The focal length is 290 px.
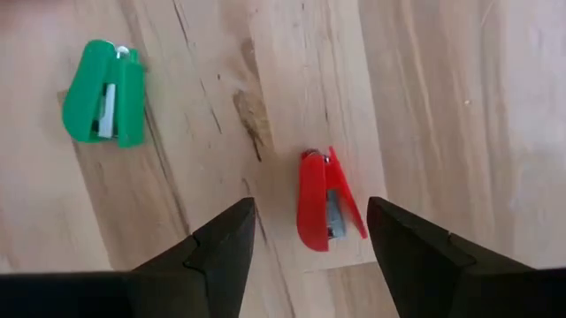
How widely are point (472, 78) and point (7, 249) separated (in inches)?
8.88

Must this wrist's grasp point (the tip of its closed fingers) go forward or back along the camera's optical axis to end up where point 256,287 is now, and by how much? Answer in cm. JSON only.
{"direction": "forward", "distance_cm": 2.5}

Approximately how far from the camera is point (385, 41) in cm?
11.4

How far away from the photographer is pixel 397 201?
0.408ft

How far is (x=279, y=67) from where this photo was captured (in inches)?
4.64

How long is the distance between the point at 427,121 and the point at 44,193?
0.175m

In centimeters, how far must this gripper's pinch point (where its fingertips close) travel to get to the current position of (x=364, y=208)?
2.8

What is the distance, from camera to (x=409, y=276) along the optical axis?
7.7 centimetres

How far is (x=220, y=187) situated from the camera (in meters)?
0.127

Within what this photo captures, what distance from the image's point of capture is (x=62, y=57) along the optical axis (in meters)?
0.121

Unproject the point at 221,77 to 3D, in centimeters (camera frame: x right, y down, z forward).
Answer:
(-2.8, -3.4, 12.0)

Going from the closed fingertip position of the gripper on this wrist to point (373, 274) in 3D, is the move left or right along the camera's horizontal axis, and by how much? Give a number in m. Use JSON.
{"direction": "right", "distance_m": 0.028}

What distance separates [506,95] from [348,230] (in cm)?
8.6

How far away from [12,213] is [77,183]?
3.7cm

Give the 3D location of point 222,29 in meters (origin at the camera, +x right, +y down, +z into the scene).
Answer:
(-0.027, -0.053, 0.117)

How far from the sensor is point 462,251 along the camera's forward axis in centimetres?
6.5

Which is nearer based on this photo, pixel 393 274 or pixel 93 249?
pixel 393 274

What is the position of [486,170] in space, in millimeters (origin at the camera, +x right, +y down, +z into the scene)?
(84, 5, 121)

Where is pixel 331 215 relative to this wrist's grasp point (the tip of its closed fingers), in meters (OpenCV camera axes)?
(0.007, 0.005, 0.010)

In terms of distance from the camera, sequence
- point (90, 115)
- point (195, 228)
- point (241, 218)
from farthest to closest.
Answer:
point (195, 228), point (90, 115), point (241, 218)

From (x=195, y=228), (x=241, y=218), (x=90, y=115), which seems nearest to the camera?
(x=241, y=218)

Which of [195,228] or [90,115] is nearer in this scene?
[90,115]

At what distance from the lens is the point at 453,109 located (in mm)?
117

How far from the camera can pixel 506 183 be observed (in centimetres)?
12.1

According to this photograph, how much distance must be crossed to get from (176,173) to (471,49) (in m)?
0.134

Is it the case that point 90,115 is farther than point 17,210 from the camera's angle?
No
